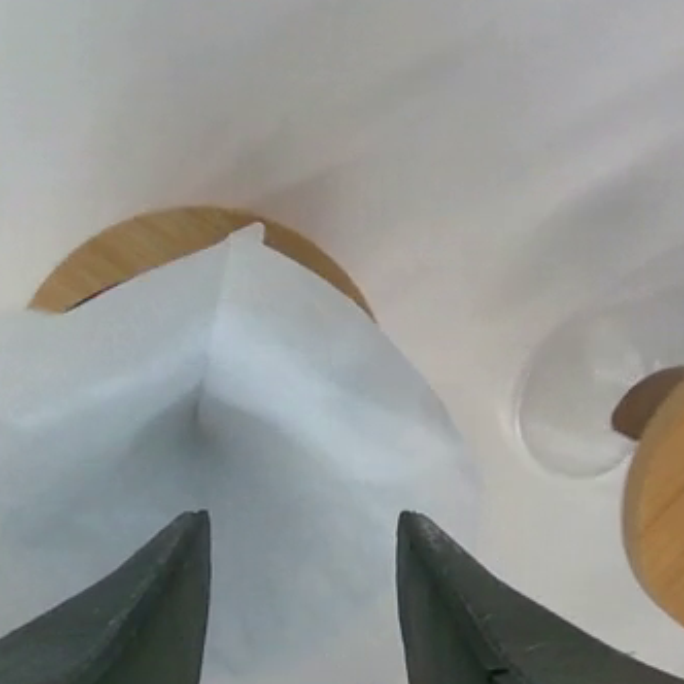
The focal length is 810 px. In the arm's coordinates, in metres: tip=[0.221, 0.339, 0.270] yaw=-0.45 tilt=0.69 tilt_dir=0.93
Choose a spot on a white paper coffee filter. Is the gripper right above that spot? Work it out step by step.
White paper coffee filter: pixel (223, 384)
Spot straight below the gripper: (270, 459)
Error right in the image: about -0.011 m
Error up in the image: about 0.020 m
Image right, in the arm's axes = (cos(yaw), sin(yaw)) = (cos(-0.45), sin(-0.45)) = (0.900, -0.435)
Image up, in the arm's axes = (-sin(yaw), cos(yaw)) = (0.435, 0.900)
Move = error right * image right + error up * image up = -0.011 * (0.900, -0.435) + 0.020 * (0.435, 0.900) = (-0.001, 0.023) m
Goal = tip + move = (0.221, 0.339) + (-0.001, 0.023) = (0.220, 0.362) m
Distance to move = sqrt((-0.001)^2 + 0.023^2) = 0.023 m
Lined up (within 0.02 m)? 0.023 >= 0.02, so no
